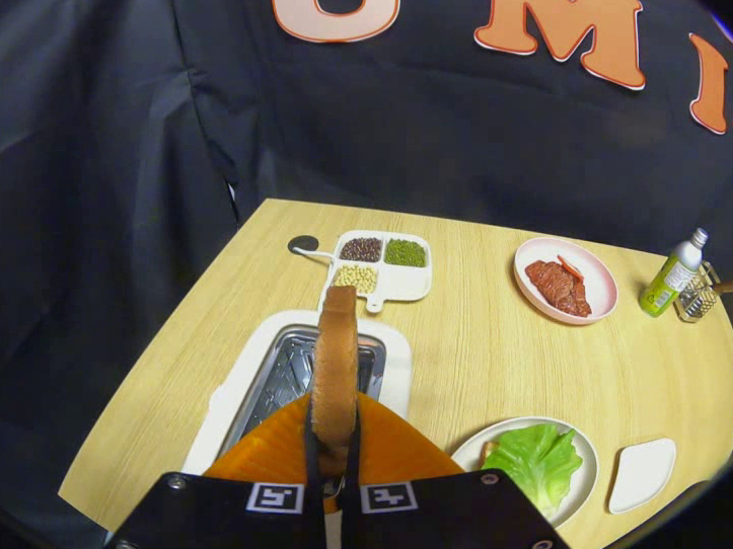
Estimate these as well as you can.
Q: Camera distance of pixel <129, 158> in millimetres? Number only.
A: 579
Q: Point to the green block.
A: No green block visible
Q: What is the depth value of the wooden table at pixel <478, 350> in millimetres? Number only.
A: 423
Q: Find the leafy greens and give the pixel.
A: <537, 460>
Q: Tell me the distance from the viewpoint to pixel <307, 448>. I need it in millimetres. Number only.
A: 93
